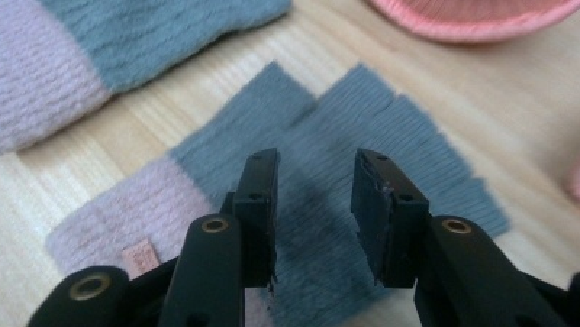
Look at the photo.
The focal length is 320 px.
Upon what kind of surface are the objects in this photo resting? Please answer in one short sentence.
The objects are resting on a light-coloured surface with a wood grain.
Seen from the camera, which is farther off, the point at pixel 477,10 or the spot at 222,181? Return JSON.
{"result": "point at pixel 477,10"}
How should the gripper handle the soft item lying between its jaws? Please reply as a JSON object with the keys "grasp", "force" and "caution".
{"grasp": "pinch a fold of the fabric between the jaws", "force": "gentle but firm", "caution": "avoid snagging or stretching the knit"}
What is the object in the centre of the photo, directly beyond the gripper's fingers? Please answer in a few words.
A grey-blue knitted glove with a pale pink cuff
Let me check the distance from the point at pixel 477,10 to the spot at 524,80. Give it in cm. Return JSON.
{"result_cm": 4.4}
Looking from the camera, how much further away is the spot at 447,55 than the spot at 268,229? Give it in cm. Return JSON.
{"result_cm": 9.2}
